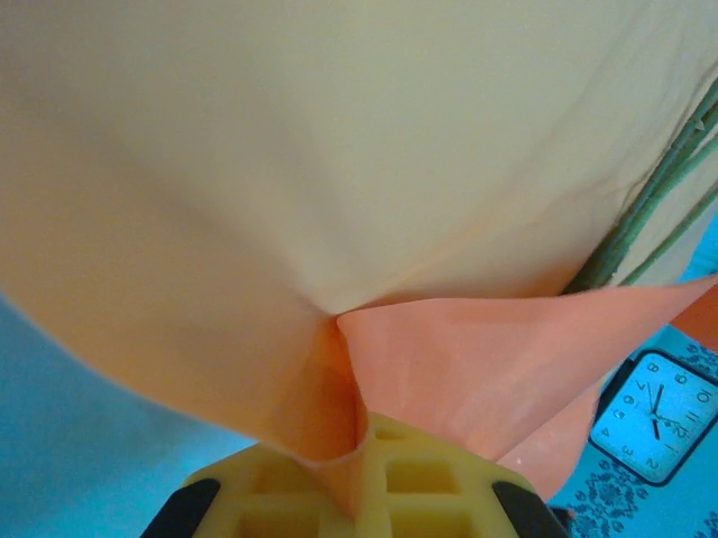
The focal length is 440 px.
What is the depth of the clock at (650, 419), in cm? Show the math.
Physical size ≈ 14.2 cm
Endpoints: (620, 463), (687, 366)
Apparent size = √((687 - 620)² + (463 - 366)²) = 118 px
Distance from the camera = focal length · physical size / apparent size = 440 · 14.2 / 118 = 52.9 cm
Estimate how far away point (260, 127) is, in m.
0.068
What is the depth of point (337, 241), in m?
0.090
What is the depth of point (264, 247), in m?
0.079
